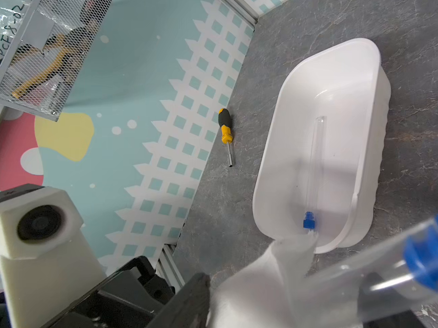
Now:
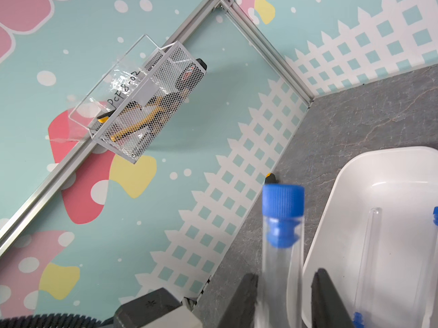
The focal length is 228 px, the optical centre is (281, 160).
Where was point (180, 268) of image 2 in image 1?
[152, 220]
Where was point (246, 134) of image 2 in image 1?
[189, 71]
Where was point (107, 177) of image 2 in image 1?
[35, 145]
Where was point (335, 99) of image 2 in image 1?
[278, 13]
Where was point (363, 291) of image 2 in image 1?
[313, 193]
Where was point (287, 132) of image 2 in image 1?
[236, 63]
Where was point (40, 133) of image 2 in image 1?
out of view
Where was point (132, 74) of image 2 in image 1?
[14, 9]
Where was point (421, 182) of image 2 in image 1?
[359, 81]
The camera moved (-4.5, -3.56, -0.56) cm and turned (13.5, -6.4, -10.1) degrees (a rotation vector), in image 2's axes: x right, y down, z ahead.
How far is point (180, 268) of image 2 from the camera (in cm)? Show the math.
Match in image 1: (152, 220)
Lens distortion: small, but non-square pixels can throw off triangulation
Depth ≈ 66.0 cm
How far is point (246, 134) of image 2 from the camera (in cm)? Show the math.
Match in image 1: (189, 71)
Lens distortion: small, but non-square pixels can throw off triangulation
Depth ≈ 75.4 cm
